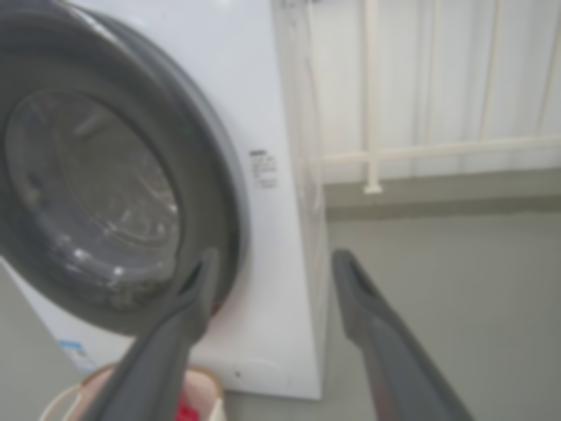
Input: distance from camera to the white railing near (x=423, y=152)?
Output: About 100.4 cm from the camera.
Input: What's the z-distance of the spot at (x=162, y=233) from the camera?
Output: Its depth is about 42.8 cm.
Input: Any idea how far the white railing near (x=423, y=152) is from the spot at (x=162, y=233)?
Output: About 91.5 cm, straight-line.
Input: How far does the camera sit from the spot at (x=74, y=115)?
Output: Approximately 35.6 cm.
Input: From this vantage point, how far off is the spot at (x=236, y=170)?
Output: Depth: 31.6 cm.
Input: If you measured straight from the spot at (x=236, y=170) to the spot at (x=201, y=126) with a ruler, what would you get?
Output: Looks like 6.2 cm.
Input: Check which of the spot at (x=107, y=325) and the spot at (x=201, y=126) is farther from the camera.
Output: the spot at (x=107, y=325)
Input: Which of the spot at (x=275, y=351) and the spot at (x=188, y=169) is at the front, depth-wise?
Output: the spot at (x=188, y=169)
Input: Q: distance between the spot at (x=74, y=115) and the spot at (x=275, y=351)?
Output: That's roughly 44.4 cm.
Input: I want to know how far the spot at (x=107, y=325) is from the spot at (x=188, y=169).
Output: Approximately 33.1 cm.
